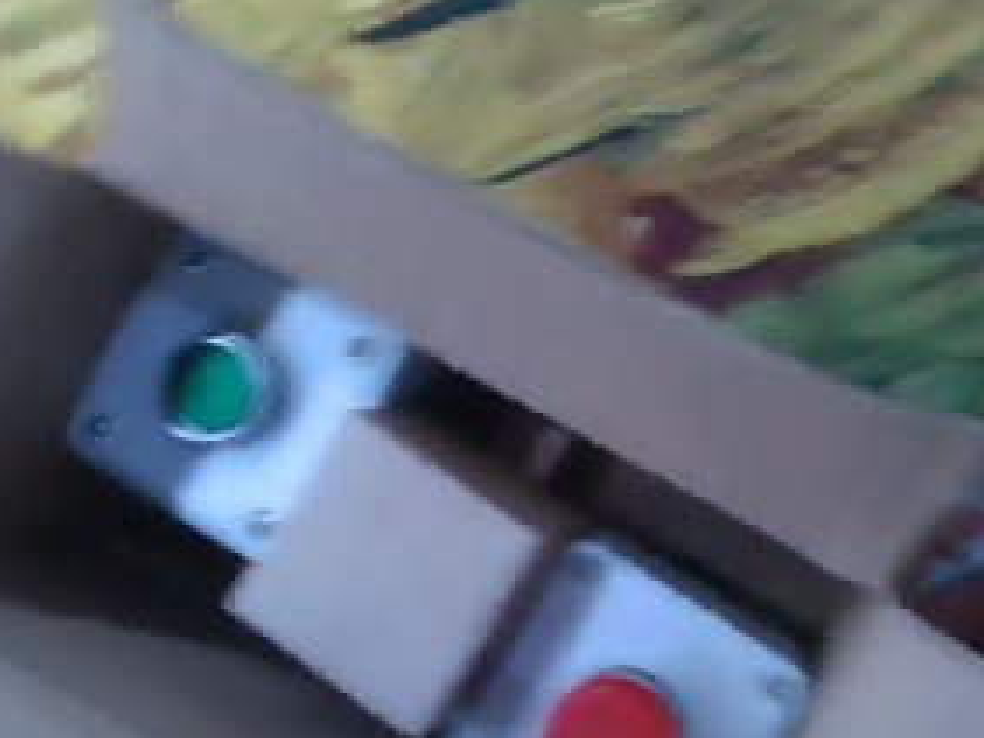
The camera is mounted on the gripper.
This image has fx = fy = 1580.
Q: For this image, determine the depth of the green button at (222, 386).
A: 41 cm
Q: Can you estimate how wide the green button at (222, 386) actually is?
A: 3 cm
